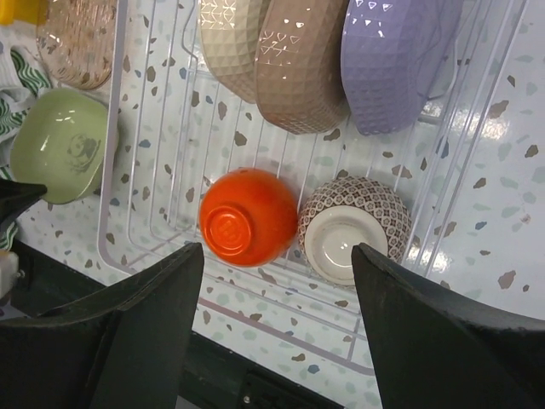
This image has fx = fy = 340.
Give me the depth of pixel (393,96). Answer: 8.8 inches
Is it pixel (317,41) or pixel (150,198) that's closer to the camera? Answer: Pixel (317,41)
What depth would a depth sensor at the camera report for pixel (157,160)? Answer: 17.4 inches
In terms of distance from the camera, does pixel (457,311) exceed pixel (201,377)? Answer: Nope
